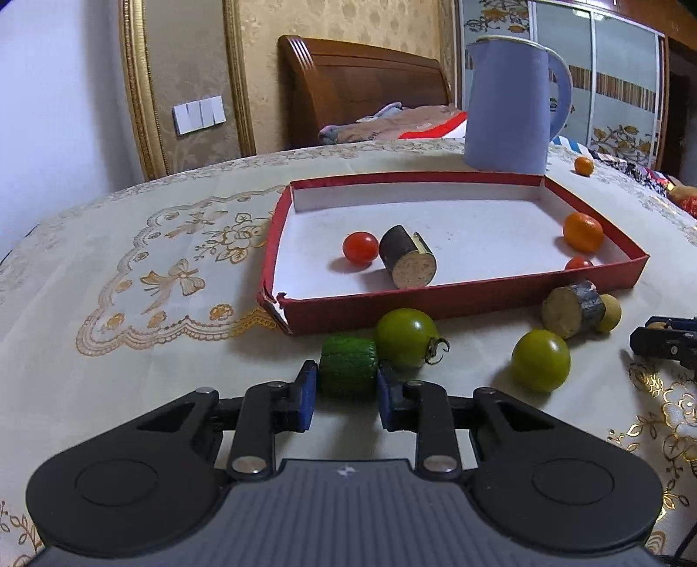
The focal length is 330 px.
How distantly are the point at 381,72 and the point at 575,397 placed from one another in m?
1.79

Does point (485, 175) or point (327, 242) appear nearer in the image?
point (327, 242)

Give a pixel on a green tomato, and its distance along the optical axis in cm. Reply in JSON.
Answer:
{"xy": [406, 338], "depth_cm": 15.8}

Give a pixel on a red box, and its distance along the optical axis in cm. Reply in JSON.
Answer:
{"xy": [458, 301], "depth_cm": 19.1}

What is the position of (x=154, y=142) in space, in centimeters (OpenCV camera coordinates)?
(-51.4, -39.8, 70.7)

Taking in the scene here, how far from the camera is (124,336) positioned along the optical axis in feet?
0.67

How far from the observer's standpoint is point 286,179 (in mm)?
455

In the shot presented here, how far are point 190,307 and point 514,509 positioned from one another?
0.24 meters

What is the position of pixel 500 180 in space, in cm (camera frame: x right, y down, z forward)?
(18.6, -13.2, 34.4)

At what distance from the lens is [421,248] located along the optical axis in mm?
214

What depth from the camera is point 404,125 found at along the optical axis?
3.960ft

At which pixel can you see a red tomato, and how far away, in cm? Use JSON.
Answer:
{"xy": [360, 247], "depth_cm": 24.3}

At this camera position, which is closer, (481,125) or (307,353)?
(307,353)

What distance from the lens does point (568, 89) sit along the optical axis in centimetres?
39.2

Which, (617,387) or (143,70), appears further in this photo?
(143,70)

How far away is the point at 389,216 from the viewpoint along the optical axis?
0.32m

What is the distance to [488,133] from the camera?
0.44 meters

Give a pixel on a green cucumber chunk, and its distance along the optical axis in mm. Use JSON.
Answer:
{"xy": [347, 365], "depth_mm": 144}

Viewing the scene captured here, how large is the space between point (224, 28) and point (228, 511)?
1.16 meters

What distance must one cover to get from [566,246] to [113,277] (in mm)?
457

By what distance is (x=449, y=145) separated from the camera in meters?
0.60
